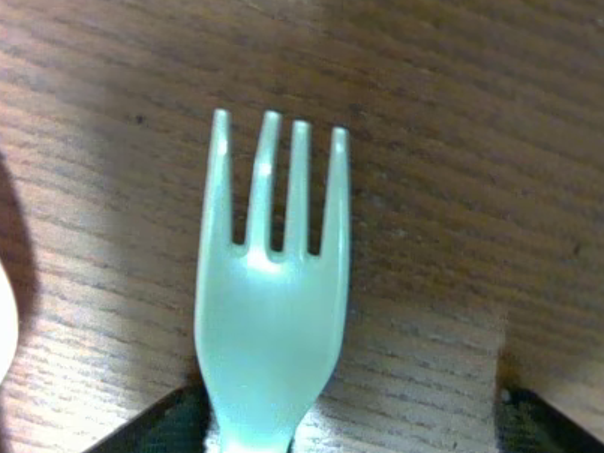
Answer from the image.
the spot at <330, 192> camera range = 80 mm
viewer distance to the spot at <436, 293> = 85 mm
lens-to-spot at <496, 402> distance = 91 mm
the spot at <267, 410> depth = 87 mm
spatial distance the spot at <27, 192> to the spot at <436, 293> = 72 mm
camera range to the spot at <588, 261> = 81 mm
